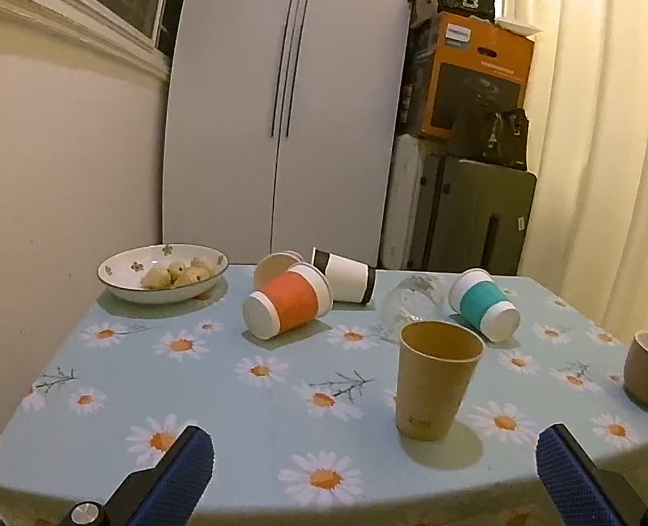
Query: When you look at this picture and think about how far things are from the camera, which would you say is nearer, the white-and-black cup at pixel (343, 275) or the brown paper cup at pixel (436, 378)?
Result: brown paper cup
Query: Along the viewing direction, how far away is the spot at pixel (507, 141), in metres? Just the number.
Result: 1.317
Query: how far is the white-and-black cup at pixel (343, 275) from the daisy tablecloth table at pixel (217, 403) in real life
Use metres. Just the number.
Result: 0.265
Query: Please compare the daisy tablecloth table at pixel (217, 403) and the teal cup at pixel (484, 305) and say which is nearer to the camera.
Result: daisy tablecloth table
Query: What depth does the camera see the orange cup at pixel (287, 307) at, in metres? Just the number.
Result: 0.449
